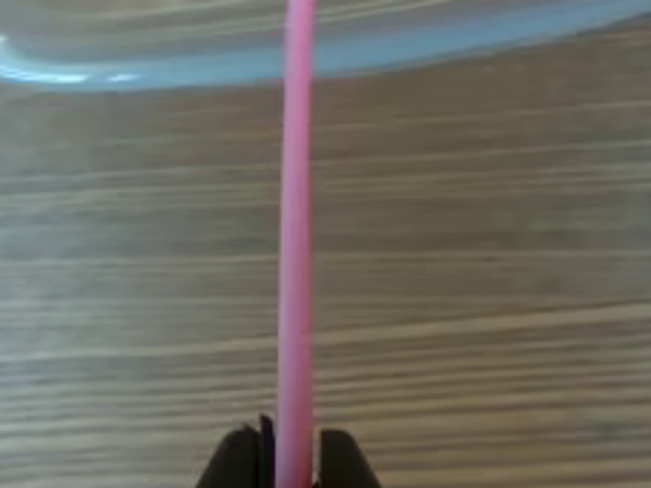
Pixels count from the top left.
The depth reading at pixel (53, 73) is 13.6 cm.
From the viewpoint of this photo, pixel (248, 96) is 21.6 cm away.
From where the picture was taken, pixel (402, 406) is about 26.2 cm away.
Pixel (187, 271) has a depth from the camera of 24.4 cm.
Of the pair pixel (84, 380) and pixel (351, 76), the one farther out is pixel (84, 380).
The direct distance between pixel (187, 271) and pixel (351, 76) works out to 7.0 cm.
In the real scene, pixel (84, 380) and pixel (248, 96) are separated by 10.2 cm, point to point.
